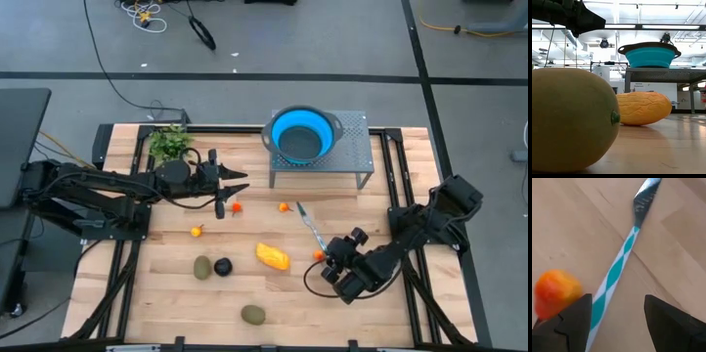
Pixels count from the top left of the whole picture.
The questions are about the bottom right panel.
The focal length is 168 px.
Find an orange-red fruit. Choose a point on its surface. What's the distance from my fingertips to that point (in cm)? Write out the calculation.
Where the fingertips would meet: pixel (622, 300), depth ≈ 10.9 cm
Orange-red fruit: pixel (553, 293), depth ≈ 10.6 cm
Ahead = object depth - fingertip depth = 10.6 - 10.9 = -0.3 cm
Right of the fingertips ≈ -4.4 cm
Down from the fingertips ≈ -0.4 cm
Straight-line distance = √(ahead² + right² + down²) = √((-0.3)² + (-4.4)² + (-0.4)²) = 4.4 cm
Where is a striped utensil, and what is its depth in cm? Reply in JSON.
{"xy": [615, 273], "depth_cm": 14.0}
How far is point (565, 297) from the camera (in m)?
0.108
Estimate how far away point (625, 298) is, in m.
0.135
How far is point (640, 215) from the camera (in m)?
0.166
